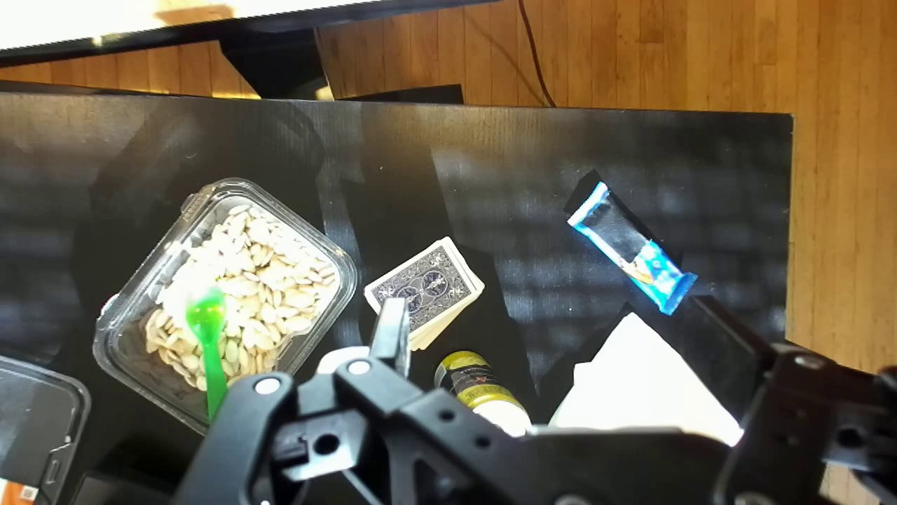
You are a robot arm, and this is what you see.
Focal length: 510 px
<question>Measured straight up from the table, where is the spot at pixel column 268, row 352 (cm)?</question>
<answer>4.3 cm</answer>
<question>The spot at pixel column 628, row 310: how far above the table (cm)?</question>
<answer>0.0 cm</answer>
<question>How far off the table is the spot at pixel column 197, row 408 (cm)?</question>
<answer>5.4 cm</answer>
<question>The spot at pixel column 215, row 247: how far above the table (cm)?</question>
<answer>4.0 cm</answer>
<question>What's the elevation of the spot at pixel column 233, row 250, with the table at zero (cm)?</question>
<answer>4.4 cm</answer>
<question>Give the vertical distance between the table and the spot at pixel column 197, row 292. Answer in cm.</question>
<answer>5.0 cm</answer>
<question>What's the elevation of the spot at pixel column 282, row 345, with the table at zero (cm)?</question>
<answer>4.8 cm</answer>
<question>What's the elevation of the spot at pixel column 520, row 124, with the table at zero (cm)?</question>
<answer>0.0 cm</answer>
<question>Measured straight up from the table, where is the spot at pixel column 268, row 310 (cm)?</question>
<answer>5.1 cm</answer>
